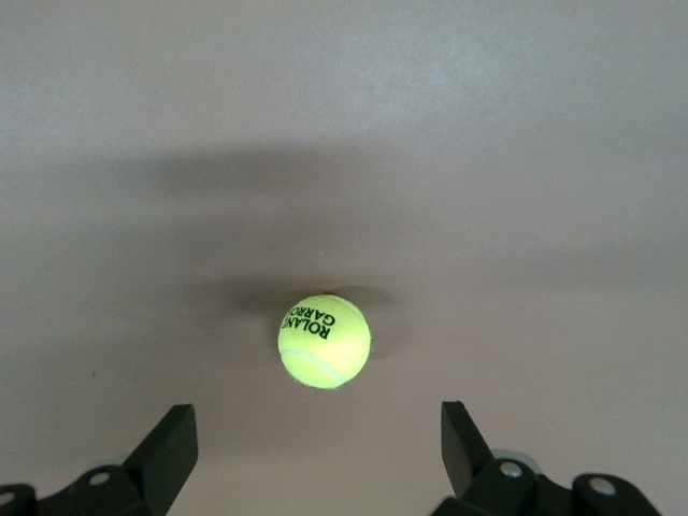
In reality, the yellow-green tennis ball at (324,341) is 6.5 centimetres wide.
